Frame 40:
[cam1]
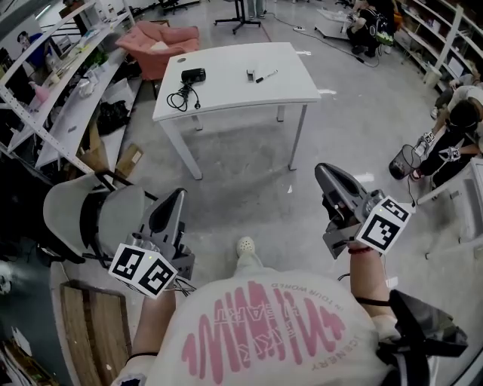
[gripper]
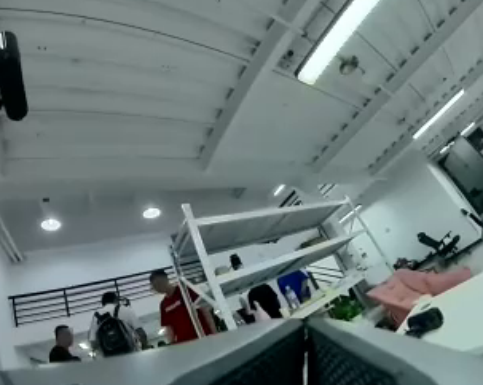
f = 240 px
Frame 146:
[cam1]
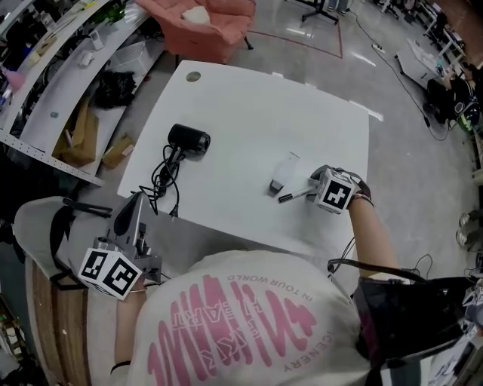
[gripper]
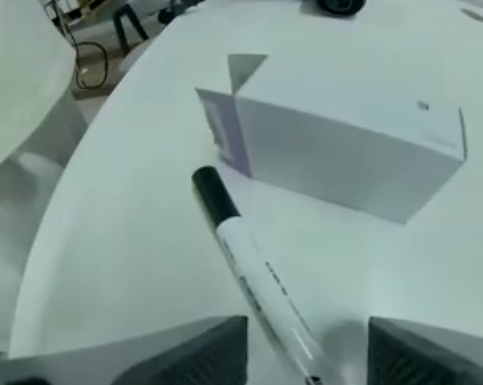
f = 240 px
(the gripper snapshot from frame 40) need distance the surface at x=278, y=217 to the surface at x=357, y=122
Approx. 1.99 m.
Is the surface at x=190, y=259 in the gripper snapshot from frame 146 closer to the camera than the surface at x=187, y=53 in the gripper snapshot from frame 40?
Yes.
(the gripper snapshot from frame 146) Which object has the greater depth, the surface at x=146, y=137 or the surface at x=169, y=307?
The surface at x=146, y=137.
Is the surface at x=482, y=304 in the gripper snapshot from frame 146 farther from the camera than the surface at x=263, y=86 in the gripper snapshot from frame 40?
No.
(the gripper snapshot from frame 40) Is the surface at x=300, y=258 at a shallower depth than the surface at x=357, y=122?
Yes.
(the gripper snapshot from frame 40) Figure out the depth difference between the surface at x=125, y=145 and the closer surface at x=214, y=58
Approx. 0.38 m.
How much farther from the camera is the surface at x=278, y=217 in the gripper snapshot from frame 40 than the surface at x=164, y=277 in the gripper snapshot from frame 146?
2.05 m.
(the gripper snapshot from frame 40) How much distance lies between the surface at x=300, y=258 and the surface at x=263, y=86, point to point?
Approx. 1.64 m.
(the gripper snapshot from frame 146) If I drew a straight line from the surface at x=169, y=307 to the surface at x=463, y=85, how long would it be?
Approx. 0.30 m.
